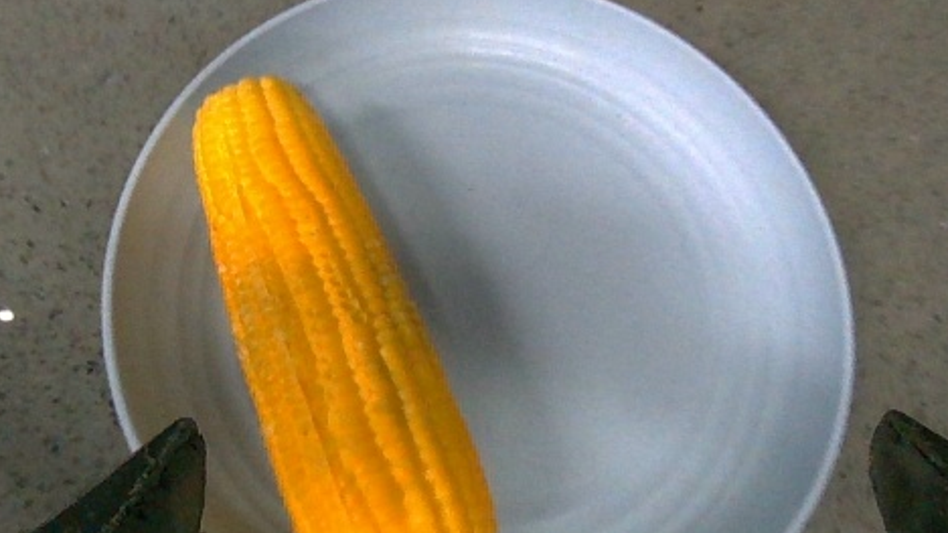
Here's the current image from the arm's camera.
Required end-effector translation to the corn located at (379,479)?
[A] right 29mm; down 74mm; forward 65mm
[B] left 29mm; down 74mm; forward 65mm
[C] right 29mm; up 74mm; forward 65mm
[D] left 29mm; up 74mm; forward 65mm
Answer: B
